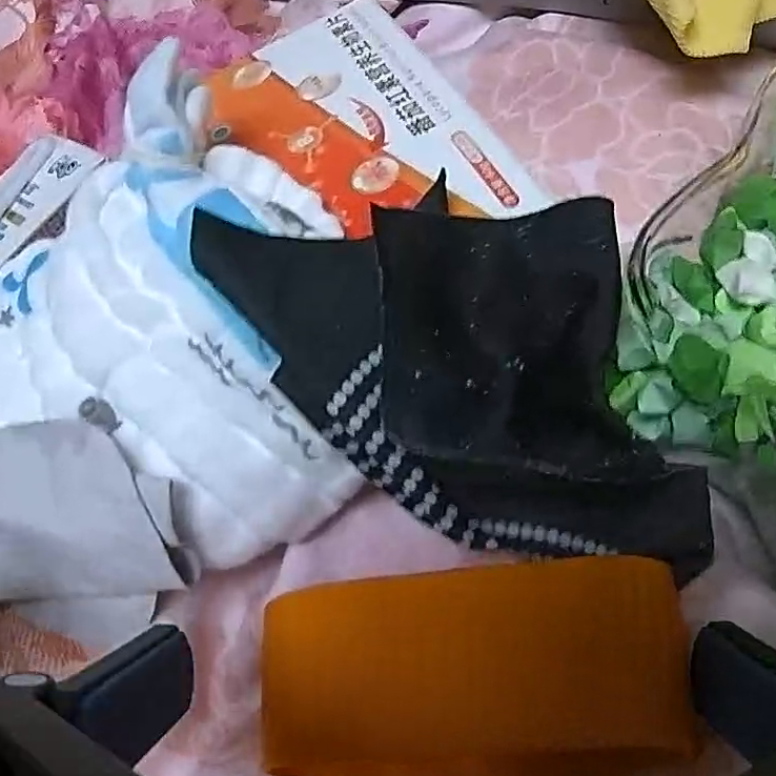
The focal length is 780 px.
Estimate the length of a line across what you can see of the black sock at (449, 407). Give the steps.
True size ≈ 7.2 cm
Endpoints: (435, 529), (472, 217)
Size in pixels = √((472 − 435)² + (529 − 217)²) = 314 px
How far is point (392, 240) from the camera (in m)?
0.17
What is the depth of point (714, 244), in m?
0.17
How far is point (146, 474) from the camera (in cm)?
16.7
